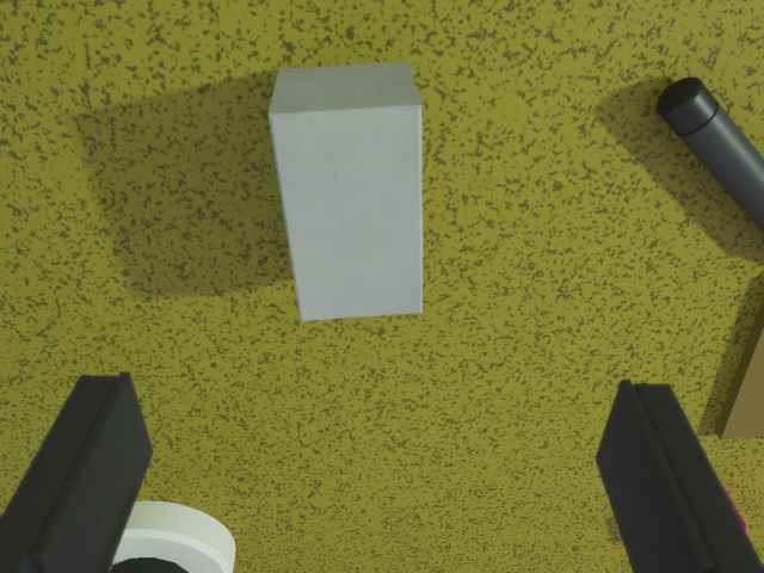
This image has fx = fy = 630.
Okay so which is closer to the fingers, the marker @ (716, 143) or the box @ (351, 188)? Reply in plain English.
Answer: The nearer one: the box.
fingertips to point (278, 417), forward component along the approach axis only? Reply in plain English.
Answer: That'd be 5 inches.
Sideways adjustment for point (24, 203)? Reply in plain English.
Answer: 5 inches left or so.
Sideways move to line up with point (278, 417), please. Reply in plain English.
Answer: Best guess: 2 inches left.
Do I correct left or right to get aligned with point (534, 250)? Reply in plain English.
Answer: My answer: right.
How far does the TCP still need to travel forward to reach the level of point (534, 250)? Reply in plain English.
Answer: About 5 inches along the axis.
